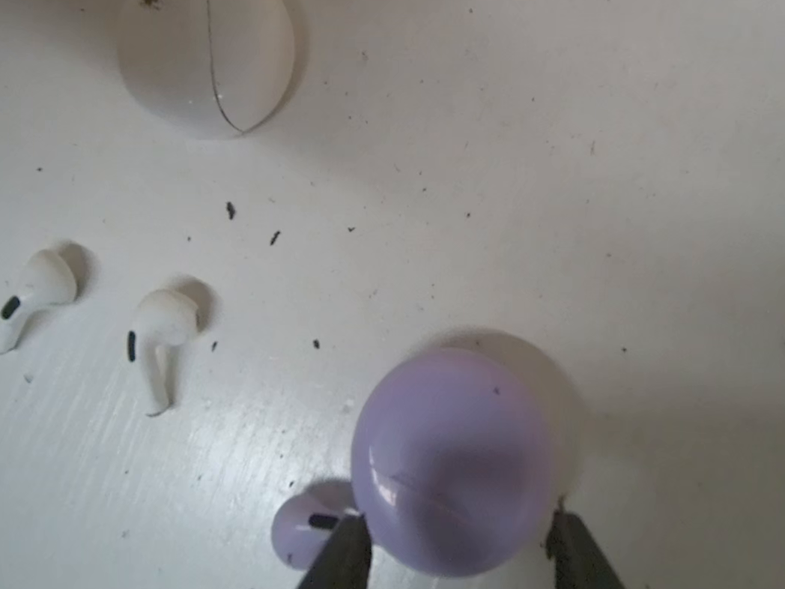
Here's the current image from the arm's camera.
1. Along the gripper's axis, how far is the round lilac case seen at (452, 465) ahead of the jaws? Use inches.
0.9
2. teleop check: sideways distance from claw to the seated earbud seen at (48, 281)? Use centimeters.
left by 11.3
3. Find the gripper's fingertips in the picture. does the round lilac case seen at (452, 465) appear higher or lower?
higher
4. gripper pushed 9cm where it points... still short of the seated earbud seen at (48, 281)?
no
